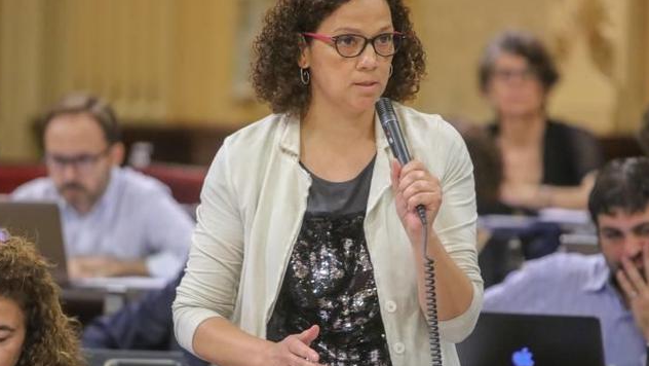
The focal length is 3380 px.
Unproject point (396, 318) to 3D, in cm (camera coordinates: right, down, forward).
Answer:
(10, 19, 473)

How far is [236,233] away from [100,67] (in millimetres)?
13215

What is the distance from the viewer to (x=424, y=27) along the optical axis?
16565mm

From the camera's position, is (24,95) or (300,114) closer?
(300,114)

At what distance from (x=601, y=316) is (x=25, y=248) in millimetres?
2650

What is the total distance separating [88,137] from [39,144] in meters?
6.04

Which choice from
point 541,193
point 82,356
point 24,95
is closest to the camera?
point 82,356

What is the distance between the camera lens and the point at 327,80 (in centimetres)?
487

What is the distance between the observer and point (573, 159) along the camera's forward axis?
43.0ft

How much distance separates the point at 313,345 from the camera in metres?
4.76

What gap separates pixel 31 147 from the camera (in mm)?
17805

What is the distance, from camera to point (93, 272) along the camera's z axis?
435 inches

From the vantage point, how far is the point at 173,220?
11.9m

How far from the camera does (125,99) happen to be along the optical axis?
17945 millimetres

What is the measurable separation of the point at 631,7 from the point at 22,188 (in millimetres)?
3439

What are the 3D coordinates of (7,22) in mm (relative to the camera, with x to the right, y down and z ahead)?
(-1703, -864, 18200)

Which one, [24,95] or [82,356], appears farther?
[24,95]

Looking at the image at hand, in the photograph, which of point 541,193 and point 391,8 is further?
point 541,193

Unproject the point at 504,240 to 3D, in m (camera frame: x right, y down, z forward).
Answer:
(0.56, 0.18, 10.48)

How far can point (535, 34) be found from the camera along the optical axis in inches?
604

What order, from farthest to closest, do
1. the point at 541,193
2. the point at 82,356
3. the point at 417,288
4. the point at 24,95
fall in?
1. the point at 24,95
2. the point at 541,193
3. the point at 82,356
4. the point at 417,288

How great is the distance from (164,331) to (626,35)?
21.7 feet

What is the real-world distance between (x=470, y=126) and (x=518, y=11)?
3950mm
